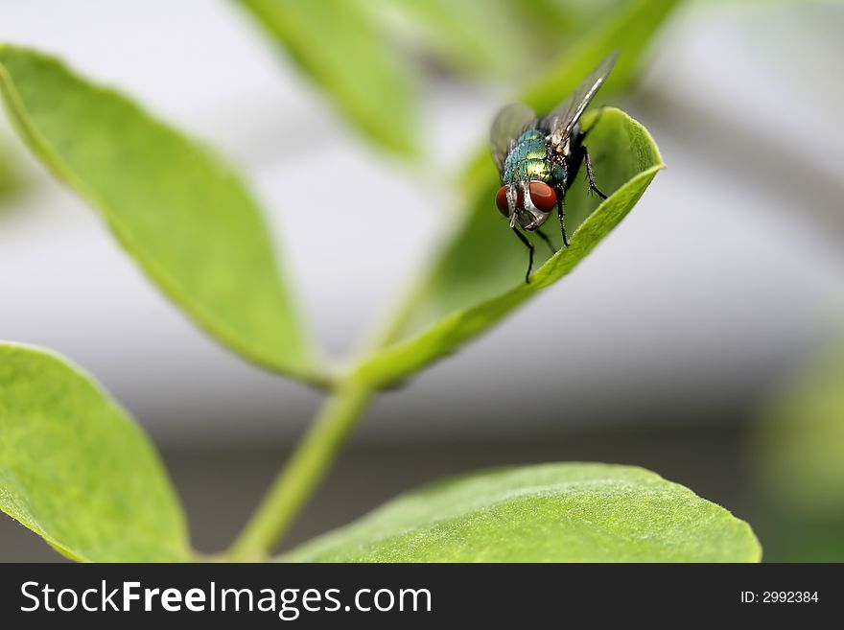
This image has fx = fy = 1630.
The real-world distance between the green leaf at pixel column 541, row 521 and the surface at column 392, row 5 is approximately 2 inches.
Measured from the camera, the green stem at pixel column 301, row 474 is 4 inches away.
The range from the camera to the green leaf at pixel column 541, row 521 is 3 inches.
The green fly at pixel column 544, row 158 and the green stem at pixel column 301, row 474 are 1 inch apart.
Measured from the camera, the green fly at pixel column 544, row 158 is 3 inches away.
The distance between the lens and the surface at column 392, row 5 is 5 inches.
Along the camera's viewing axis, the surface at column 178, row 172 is 4 inches out.
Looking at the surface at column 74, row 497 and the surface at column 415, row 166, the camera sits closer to the surface at column 74, row 497.
